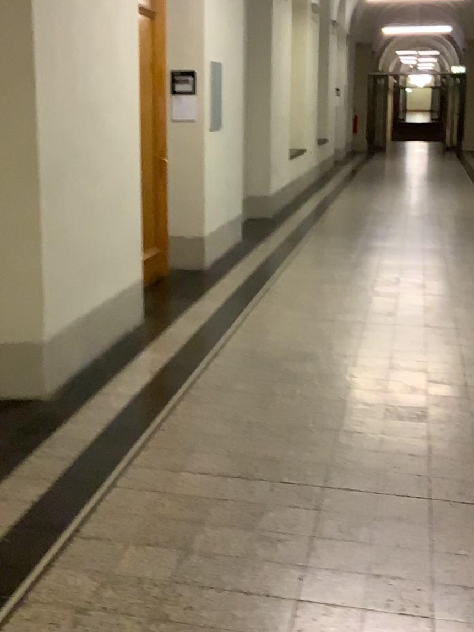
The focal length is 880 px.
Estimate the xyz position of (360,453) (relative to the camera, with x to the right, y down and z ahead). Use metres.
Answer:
(0.52, 0.58, 3.84)

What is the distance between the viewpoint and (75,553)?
119 inches

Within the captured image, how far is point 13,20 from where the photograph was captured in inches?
159

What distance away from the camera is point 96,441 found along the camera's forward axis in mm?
3944

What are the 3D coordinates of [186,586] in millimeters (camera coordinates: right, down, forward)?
(-158, 836, 2836)

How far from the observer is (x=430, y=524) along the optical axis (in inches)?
128

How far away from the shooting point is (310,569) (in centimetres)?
294

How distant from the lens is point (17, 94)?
13.6 ft

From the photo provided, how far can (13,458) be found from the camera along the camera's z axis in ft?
12.4

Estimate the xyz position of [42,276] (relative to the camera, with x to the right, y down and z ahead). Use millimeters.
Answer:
(-988, -199, 4449)

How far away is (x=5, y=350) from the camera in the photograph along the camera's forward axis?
4.42 meters

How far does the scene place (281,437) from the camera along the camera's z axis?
401 centimetres
